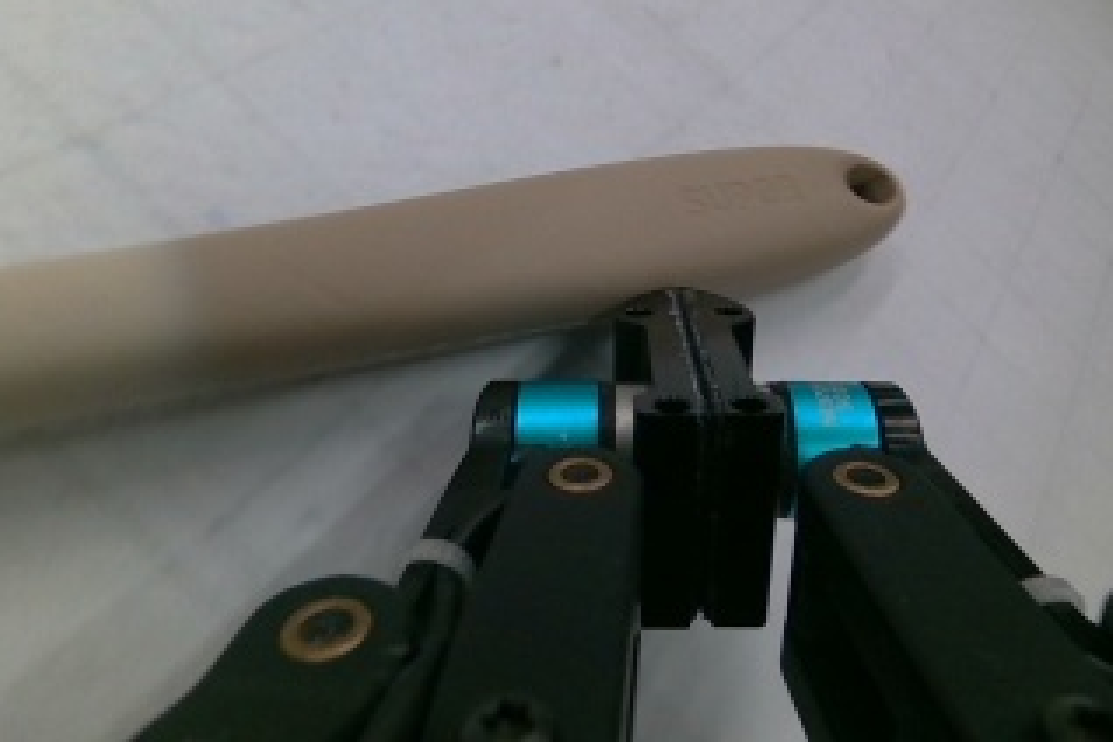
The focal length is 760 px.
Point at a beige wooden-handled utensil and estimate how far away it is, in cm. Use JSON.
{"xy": [33, 344], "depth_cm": 6.3}
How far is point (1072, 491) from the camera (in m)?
0.147
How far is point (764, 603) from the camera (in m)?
0.076
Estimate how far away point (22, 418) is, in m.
0.076
